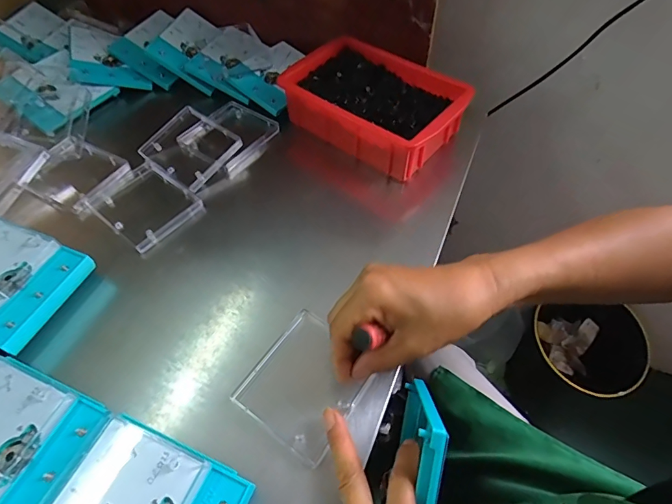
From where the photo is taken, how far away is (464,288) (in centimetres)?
26.9

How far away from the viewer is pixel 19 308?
350mm

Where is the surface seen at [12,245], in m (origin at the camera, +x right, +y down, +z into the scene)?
(-0.299, -0.006, 0.382)

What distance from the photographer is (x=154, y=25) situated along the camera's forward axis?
0.603 meters

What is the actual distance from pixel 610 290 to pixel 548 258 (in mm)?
61

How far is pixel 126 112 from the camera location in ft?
1.909

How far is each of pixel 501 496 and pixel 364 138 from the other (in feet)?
1.422

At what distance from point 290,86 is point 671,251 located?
0.401 m

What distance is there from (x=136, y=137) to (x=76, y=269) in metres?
0.290

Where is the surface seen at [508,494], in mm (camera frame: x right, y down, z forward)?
(195, 274, 468)

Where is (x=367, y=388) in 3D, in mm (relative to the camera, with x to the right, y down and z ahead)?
(26, 111, 336)

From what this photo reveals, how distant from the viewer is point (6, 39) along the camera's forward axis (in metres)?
0.561

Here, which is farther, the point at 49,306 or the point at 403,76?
the point at 403,76

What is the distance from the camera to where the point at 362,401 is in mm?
334

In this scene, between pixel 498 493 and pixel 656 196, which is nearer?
pixel 498 493

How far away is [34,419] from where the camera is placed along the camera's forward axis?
29.3 centimetres

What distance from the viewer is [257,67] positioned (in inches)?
21.54

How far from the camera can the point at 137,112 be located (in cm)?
58.6

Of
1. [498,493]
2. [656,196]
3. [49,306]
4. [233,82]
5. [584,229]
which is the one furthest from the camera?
[656,196]

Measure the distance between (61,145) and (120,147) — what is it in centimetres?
9.9

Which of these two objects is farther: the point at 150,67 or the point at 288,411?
the point at 150,67

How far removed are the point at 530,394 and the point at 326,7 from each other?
3.439 feet

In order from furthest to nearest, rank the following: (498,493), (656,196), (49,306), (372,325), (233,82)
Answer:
(656,196) → (233,82) → (498,493) → (49,306) → (372,325)
